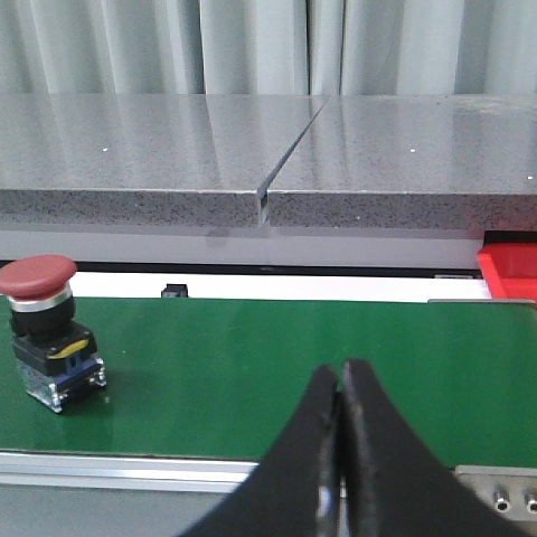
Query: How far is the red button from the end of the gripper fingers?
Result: approx. 21.7 centimeters
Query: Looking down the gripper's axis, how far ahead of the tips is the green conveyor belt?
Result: approx. 17.5 centimeters
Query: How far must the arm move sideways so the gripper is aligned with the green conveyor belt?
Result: 7.7 centimeters to the left
